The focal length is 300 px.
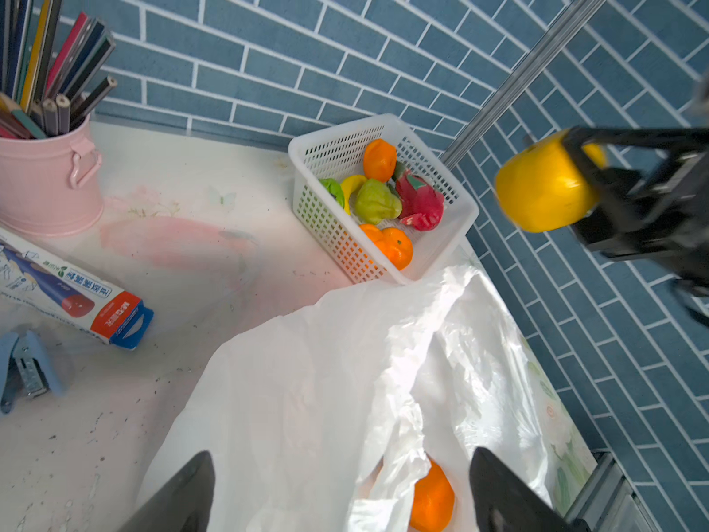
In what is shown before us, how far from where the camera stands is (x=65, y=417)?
23.9cm

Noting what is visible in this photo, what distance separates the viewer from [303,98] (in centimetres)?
53.2

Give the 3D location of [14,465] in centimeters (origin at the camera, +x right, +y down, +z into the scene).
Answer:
(-26.6, 14.5, 21.1)

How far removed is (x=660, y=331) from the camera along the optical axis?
55.9 cm

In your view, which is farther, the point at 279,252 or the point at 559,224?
the point at 279,252

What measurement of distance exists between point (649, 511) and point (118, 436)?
0.92m

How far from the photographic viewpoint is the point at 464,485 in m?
0.30

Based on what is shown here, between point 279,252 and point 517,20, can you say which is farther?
point 517,20

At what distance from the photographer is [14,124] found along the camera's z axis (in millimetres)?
228

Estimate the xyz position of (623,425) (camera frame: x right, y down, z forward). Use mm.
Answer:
(544, 302, 606)

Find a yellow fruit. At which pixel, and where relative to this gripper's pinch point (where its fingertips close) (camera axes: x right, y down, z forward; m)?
(543, 184), offset (0.151, -0.115, 0.151)

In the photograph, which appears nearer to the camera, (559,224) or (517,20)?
(559,224)

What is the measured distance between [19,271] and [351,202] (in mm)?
446

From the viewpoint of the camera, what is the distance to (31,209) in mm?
271

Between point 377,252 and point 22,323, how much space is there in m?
0.36

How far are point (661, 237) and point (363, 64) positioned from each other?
487 mm

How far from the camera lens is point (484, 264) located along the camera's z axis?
801mm

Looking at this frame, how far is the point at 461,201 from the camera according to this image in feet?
2.05
